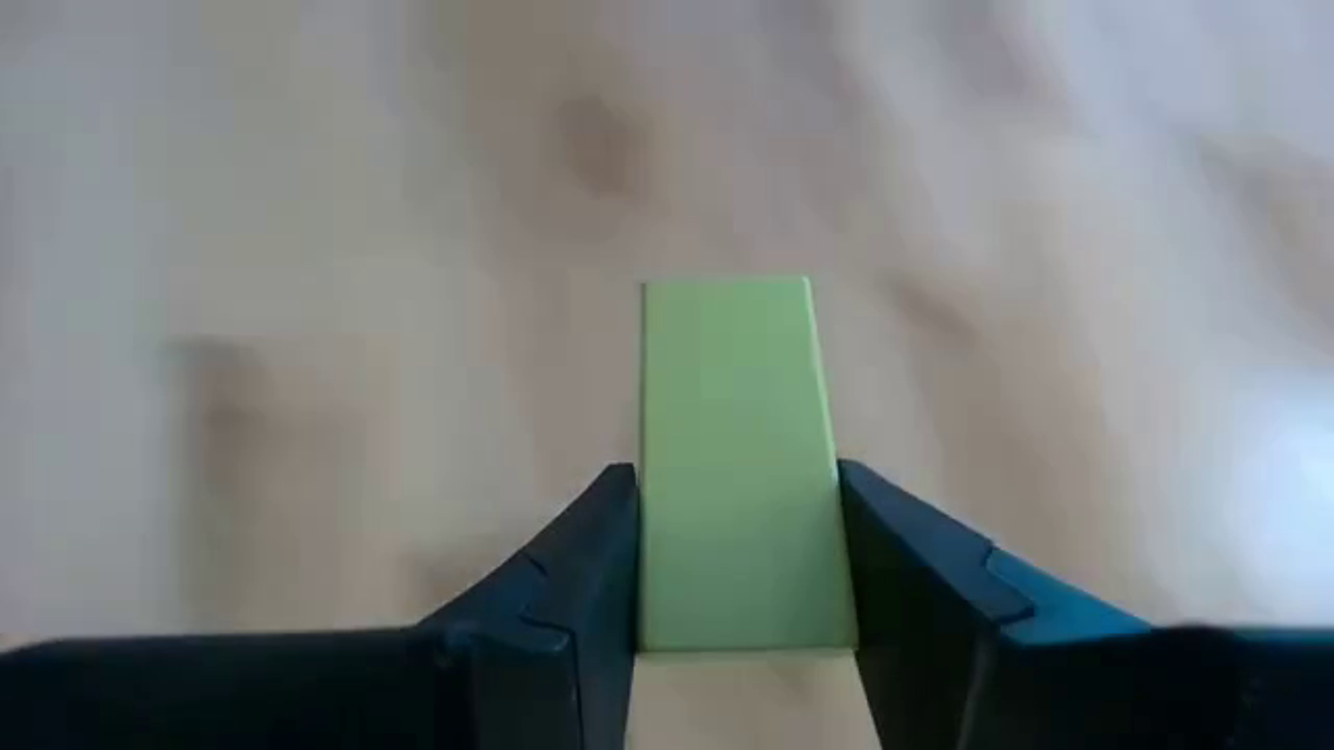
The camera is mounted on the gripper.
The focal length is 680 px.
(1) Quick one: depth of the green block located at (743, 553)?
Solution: Approximately 9.2 cm
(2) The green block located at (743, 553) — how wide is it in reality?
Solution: Approximately 2.8 cm
